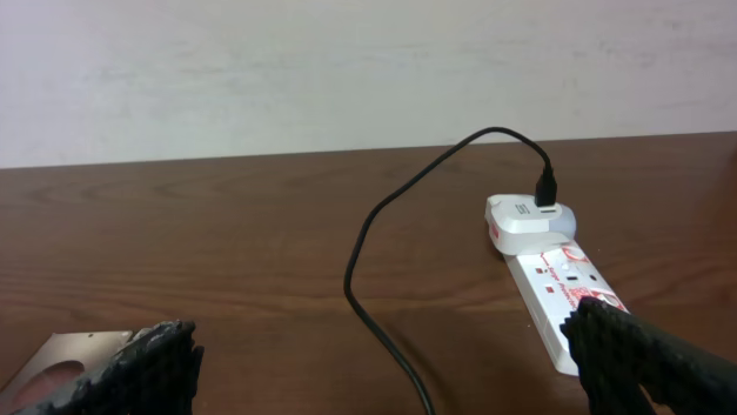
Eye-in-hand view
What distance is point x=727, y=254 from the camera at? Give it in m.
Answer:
It's 0.361 metres away.
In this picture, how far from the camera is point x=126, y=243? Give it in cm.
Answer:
About 42.9 centimetres.
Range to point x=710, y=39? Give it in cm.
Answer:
That's 51.5 centimetres.
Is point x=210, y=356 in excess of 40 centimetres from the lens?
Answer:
no
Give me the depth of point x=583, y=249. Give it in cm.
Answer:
I'd estimate 37.7 centimetres.
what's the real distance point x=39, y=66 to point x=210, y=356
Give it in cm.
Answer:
roughly 56.6 centimetres
